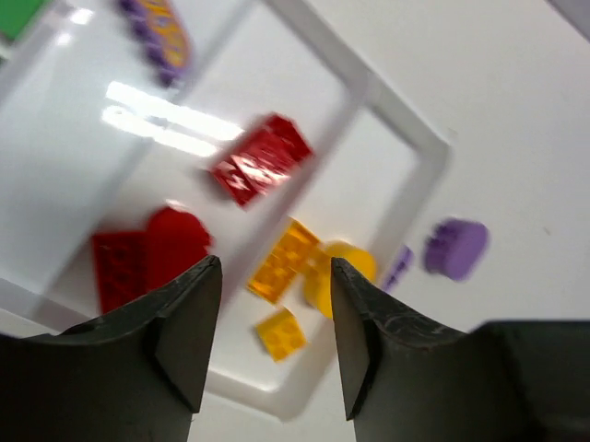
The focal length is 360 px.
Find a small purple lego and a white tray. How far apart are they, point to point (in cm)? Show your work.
Small purple lego: pixel (457, 244), depth ≈ 34.4 cm
White tray: pixel (275, 60), depth ≈ 27.1 cm
Offset across the image ≈ 22.3 cm
Depth offset = 34.4 − 27.1 = 7.3 cm
Total distance = √(offset across the image² + depth offset²) = √(22.3² + 7.3²) = 23.5 cm
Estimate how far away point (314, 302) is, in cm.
29.7
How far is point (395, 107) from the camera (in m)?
0.29
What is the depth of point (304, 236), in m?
0.29
